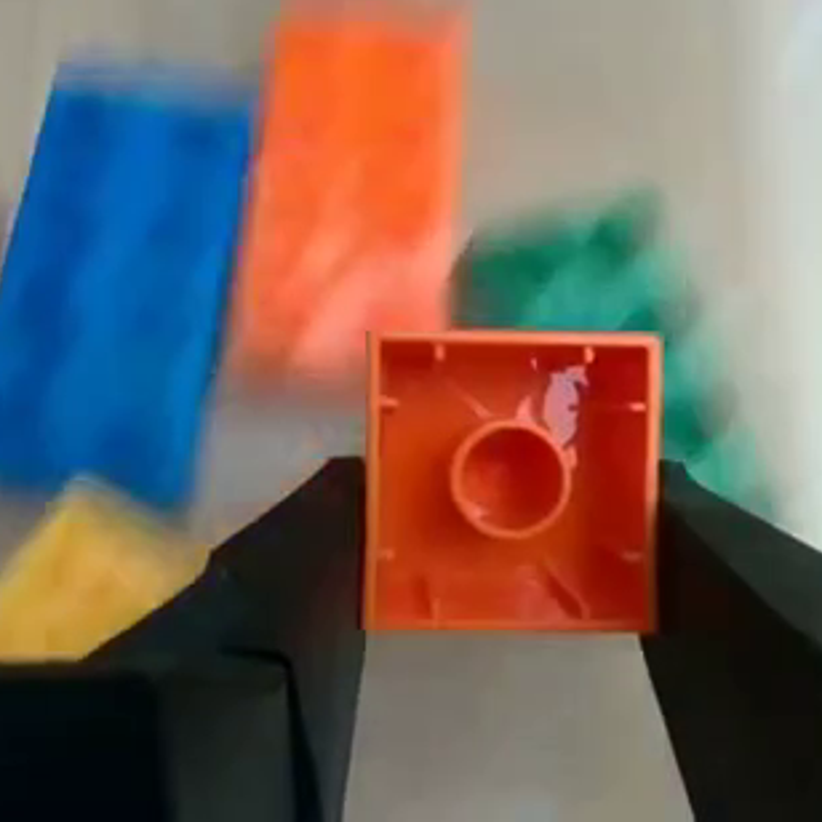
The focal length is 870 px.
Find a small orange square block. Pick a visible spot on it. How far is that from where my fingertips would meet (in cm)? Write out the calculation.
Where the fingertips would meet: pixel (513, 496), depth ≈ 10.9 cm
Small orange square block: pixel (511, 481), depth ≈ 9.6 cm
Ahead = object depth − fingertip depth = 9.6 − 10.9 = -1.3 cm
Right of the fingertips ≈ -0.2 cm
Down from the fingertips ≈ -0.4 cm
Distance = √(ahead² + right² + down²) = √((-1.3)² + (-0.2)² + (-0.4)²) = 1.4 cm
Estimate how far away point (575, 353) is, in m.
0.096
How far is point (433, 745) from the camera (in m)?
0.138
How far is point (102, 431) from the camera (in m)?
0.124
